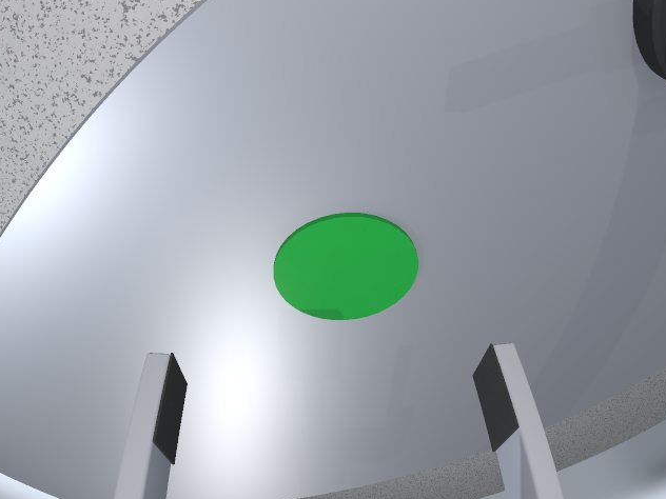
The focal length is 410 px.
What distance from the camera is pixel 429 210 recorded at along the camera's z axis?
0.791 feet

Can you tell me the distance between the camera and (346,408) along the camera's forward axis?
0.412 metres

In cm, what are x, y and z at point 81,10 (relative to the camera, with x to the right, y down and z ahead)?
(-50.4, -49.5, 61.5)

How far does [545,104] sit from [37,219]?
0.324 m

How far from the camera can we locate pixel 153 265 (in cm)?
25.7

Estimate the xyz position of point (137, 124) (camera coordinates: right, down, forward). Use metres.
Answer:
(-0.102, -0.066, 0.189)

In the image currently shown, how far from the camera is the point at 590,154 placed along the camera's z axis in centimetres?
21.8

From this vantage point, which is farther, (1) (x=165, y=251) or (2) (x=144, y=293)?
(2) (x=144, y=293)

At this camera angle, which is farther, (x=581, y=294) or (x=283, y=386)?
(x=283, y=386)

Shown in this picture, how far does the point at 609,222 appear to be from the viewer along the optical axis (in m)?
0.257

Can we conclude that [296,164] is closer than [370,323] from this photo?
Yes

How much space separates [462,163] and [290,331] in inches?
7.10

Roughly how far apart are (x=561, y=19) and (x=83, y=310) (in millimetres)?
382

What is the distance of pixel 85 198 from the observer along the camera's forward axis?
0.216m

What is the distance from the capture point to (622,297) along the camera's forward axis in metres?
0.322

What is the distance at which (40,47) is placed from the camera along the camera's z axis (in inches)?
25.48

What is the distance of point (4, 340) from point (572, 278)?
1.774 ft

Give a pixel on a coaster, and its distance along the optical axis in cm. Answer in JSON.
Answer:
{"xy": [346, 266], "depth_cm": 26.3}
